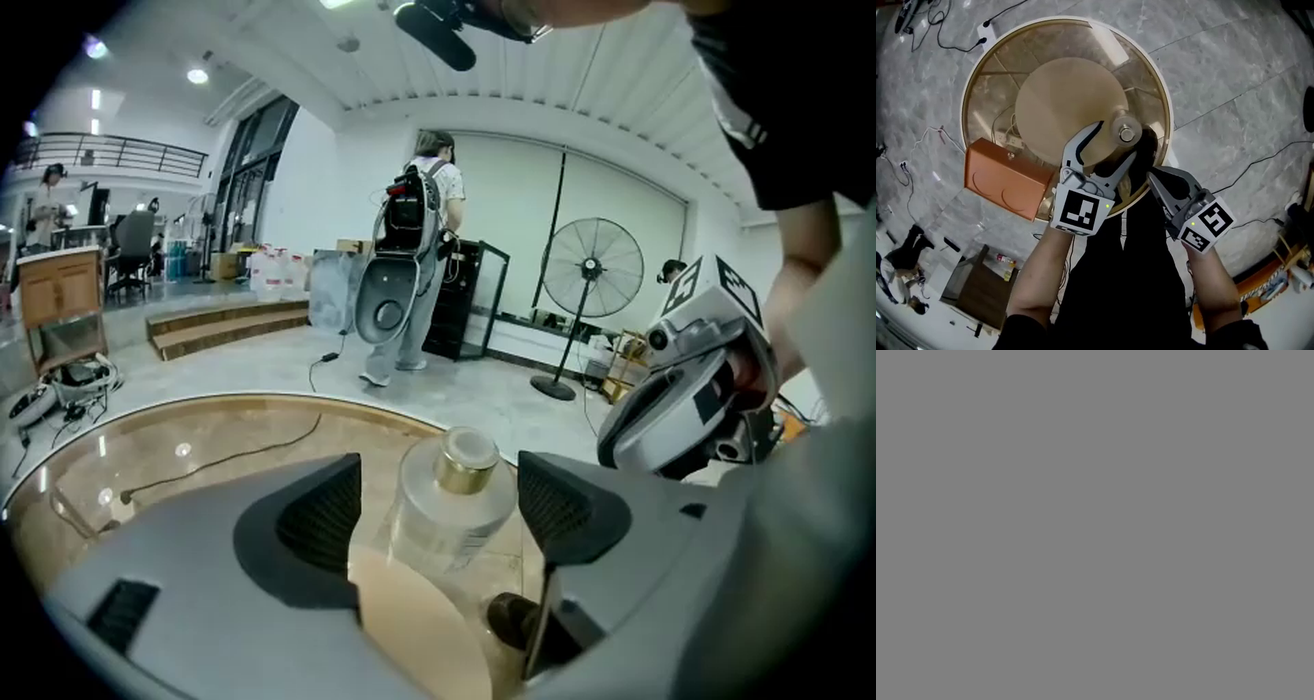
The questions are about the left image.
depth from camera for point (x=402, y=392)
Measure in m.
Approximately 1.20 meters.
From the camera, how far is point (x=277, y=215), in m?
Approximately 2.46 meters.
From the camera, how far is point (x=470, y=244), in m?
Approximately 1.63 meters.
